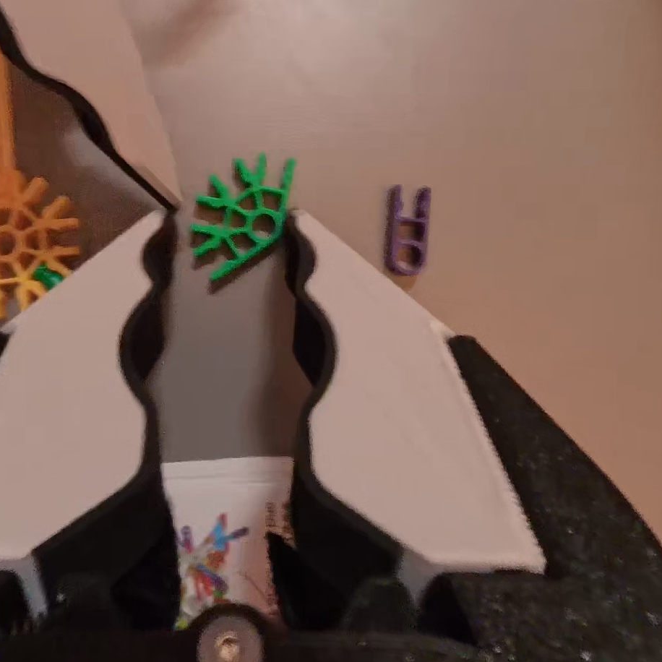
1. How far from the camera would you say the spot at <260, 238> is?
a. 149 mm
b. 87 mm
c. 51 mm
a.
2. Estimate the distance from the camera to the spot at <287, 303>.
a. 109 mm
b. 54 mm
c. 76 mm
d. 155 mm
d.
3. Determine whether the spot at <82, 74> is positioned farther from the camera than the spot at <24, 618>.
a. No
b. Yes
b.
4. I'd like the distance from the camera to the spot at <615, 517>.
a. 151 mm
b. 76 mm
c. 212 mm
d. 107 mm
b.
5. I need the actual distance from the spot at <537, 495> to the spot at <260, 238>, not the on-screen one.
a. 397 mm
b. 194 mm
c. 95 mm
c.
6. Which is closer to where the photo was taken from, the spot at <277, 74> or the spot at <537, 495>?
a. the spot at <277, 74>
b. the spot at <537, 495>
b.
7. Now find how far the spot at <615, 517> is from the spot at <287, 303>.
a. 95 mm
b. 66 mm
c. 31 mm
d. 45 mm
a.
8. Can you estimate how far the spot at <82, 74> is from the spot at <277, 74>?
a. 34 mm
b. 67 mm
b.
